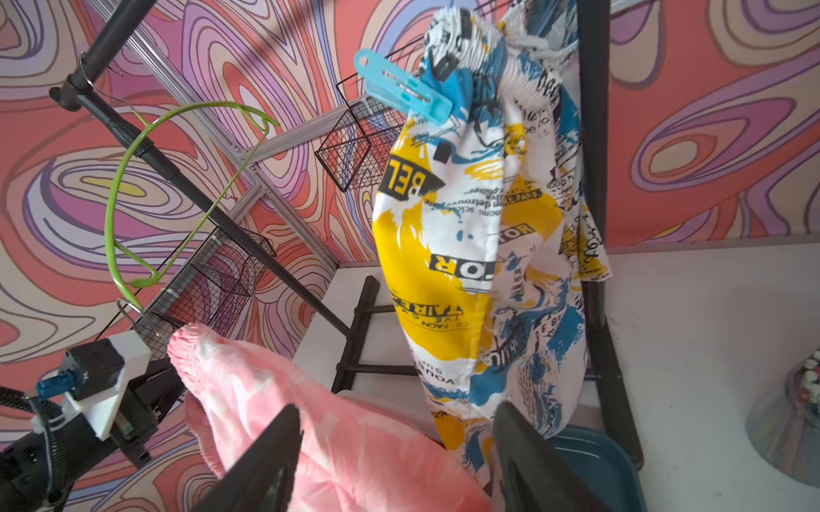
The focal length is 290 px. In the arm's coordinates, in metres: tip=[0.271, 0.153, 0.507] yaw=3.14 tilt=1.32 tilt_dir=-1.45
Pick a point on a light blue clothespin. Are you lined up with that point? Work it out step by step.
Light blue clothespin: at (401, 91)
Spot straight below the gripper: below the image
Error right in the image: about 0.028 m
Error up in the image: about 0.125 m
Image right, in the arm's axes = (cos(yaw), sin(yaw)) = (cos(3.14), sin(3.14)) = (-1.000, 0.002)
Image up, in the arm's axes = (-sin(yaw), cos(yaw)) = (-0.002, -1.000)
Move = error right * image right + error up * image up = 0.028 * (-1.000, 0.002) + 0.125 * (-0.002, -1.000) = (-0.028, -0.125) m
New position = tip + move = (0.271, 0.153) + (-0.028, -0.125) = (0.243, 0.028) m
Length of the move = sqrt((-0.028)^2 + (-0.125)^2) = 0.128 m
Lined up (within 0.02 m)? 0.128 >= 0.02, so no
